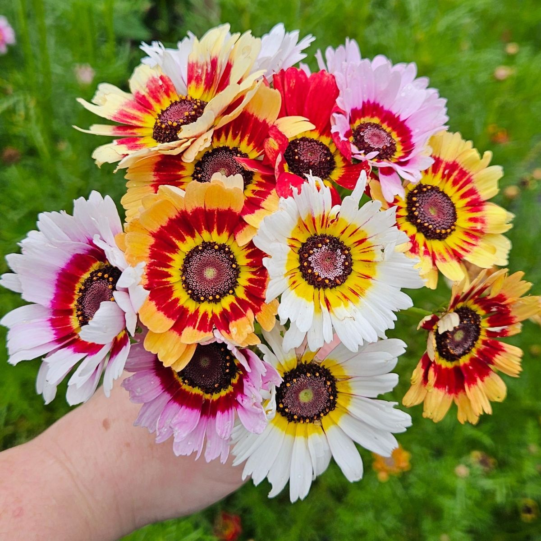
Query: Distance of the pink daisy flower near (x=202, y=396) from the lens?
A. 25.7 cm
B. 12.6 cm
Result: A
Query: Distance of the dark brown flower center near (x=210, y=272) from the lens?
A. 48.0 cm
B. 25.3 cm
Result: B
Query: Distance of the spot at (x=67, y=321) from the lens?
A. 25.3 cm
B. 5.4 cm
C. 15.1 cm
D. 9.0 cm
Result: A
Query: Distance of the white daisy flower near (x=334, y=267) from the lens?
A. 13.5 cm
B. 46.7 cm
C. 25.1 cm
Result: C
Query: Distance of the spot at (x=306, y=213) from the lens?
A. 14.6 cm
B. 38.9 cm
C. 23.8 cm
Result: C
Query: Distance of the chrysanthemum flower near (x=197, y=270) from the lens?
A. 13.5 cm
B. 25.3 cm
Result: B
